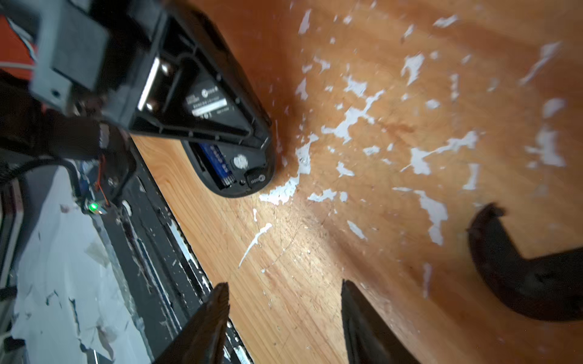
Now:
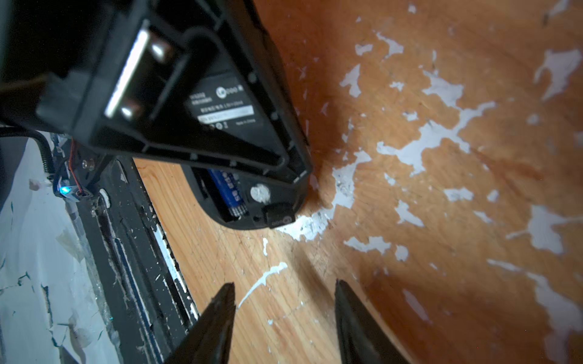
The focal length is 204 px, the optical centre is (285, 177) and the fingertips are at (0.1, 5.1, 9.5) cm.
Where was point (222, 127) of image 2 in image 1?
[208, 117]
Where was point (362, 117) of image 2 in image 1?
[310, 112]
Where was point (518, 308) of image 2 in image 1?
[412, 214]
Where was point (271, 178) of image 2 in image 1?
[245, 146]
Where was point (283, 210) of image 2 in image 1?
[258, 172]
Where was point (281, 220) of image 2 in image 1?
[257, 178]
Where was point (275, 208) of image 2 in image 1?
[253, 172]
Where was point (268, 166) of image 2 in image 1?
[240, 137]
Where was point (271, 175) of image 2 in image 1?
[244, 144]
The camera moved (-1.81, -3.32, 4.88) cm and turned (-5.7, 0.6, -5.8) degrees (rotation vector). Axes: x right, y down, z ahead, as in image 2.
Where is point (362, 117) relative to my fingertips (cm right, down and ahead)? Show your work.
In image 1: (310, 112)
Lens distortion: small
With the camera's turn undone = (310, 112) rotated by (5.7, -0.6, 5.8) degrees = (316, 92)
Parallax in x = 316 − 362 = -46 px
Pixels from centre = 316 − 285 = 31 px
Depth = (focal length × move right − pixels from centre × move ahead) / parallax = (204 × (-1.81) − 31 × 4.88) / (-46) = (-369.24 − 151.28) / (-46) = -520.52 / (-46) = 11.3 cm
Right of the camera ≈ 4.2 cm
Down from the camera ≈ -3.1 cm
Offset = (right, down, depth) − fingertips = (4.2, -3.1, 11.3) − (0.1, 5.1, 9.5) = (4.1, -8.2, 1.8) cm
Between the fingers? no
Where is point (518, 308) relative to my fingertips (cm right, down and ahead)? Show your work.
In image 1: (412, 214)
Lens distortion: small
With the camera's turn undone = (412, 214) rotated by (5.7, -0.6, 5.8) degrees = (404, 205)
Parallax in x = 404 − 518 = -114 px
Pixels from centre = 404 − 285 = 119 px
Depth = (focal length × move right − pixels from centre × move ahead) / parallax = (204 × (-1.81) − 119 × 4.88) / (-114) = (-369.24 − 580.72) / (-114) = -949.96 / (-114) = 8.3 cm
Right of the camera ≈ 9.5 cm
Down from the camera ≈ 5.0 cm
Offset = (right, down, depth) − fingertips = (9.5, 5.0, 8.3) − (0.1, 5.1, 9.5) = (9.4, -0.1, -1.2) cm
Between the fingers? no
